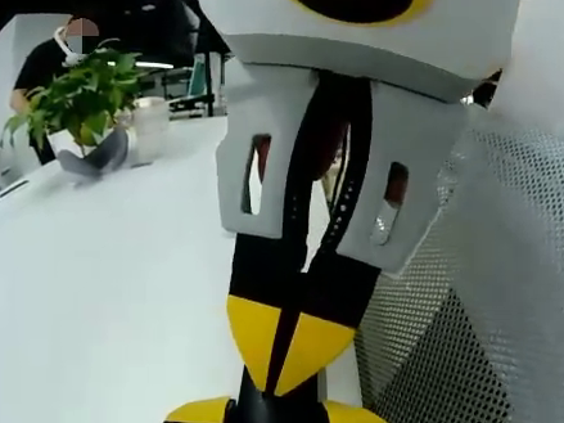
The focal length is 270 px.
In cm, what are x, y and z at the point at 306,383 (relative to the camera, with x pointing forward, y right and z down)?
(10.1, 1.1, 7.4)

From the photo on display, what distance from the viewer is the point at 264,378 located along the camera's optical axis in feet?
0.309

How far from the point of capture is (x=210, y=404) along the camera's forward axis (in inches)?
3.26

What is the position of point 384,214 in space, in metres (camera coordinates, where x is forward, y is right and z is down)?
(0.085, 0.033, 0.000)

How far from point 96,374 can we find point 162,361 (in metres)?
0.046

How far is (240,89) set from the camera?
0.084 m

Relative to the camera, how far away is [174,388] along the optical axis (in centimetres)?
11.4

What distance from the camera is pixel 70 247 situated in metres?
0.243

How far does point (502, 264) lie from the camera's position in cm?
11.6

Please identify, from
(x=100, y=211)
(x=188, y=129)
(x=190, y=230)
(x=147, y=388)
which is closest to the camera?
(x=147, y=388)

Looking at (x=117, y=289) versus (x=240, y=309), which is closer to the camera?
(x=240, y=309)

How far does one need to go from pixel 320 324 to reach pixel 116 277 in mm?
195

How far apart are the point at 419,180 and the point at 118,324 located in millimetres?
194

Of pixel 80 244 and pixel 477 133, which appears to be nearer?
pixel 477 133

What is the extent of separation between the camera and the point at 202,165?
0.503 meters

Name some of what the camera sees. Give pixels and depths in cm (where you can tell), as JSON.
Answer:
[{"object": "white table", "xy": [75, 307], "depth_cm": 16.2}, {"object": "person", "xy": [48, 58]}, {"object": "potted plant", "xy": [79, 95], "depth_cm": 43.2}]

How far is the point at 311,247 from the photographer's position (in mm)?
245

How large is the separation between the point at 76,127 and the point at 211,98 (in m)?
1.325
